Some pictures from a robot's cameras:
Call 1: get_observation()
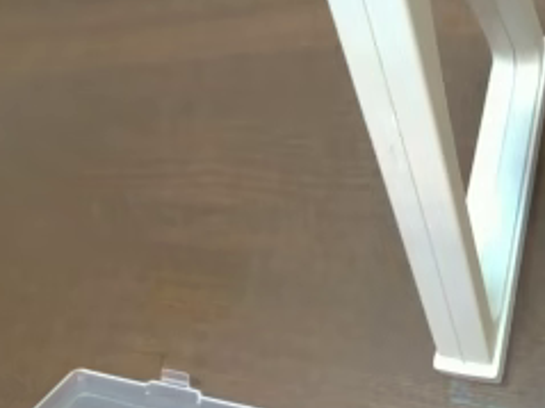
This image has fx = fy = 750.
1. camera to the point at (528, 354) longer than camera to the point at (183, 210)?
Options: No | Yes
No
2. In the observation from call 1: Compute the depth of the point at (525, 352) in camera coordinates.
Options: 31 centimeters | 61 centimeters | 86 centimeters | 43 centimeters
31 centimeters
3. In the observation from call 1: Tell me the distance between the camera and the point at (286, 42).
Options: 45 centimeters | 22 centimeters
45 centimeters
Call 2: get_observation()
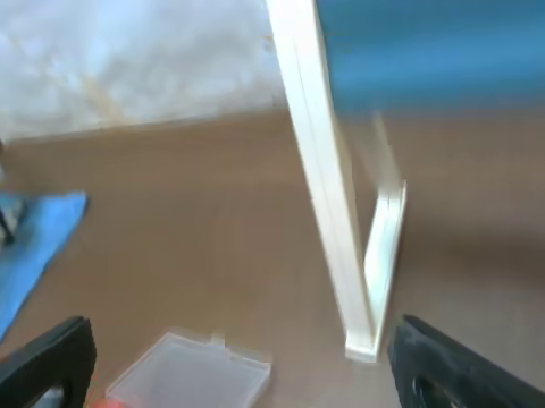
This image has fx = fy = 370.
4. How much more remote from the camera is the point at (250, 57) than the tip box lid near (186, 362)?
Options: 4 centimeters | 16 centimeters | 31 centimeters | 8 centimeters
16 centimeters
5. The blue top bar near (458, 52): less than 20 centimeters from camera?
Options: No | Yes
Yes
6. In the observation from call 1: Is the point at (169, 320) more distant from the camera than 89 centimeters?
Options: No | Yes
No
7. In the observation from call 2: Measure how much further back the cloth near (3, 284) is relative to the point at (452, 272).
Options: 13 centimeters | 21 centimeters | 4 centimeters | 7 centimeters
21 centimeters
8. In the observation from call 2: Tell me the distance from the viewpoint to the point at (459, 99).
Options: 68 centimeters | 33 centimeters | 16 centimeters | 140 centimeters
16 centimeters
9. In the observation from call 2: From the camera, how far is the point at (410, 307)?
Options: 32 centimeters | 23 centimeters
32 centimeters
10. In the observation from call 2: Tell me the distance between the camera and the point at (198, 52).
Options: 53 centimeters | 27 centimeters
53 centimeters
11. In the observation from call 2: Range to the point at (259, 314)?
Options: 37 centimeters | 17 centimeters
37 centimeters
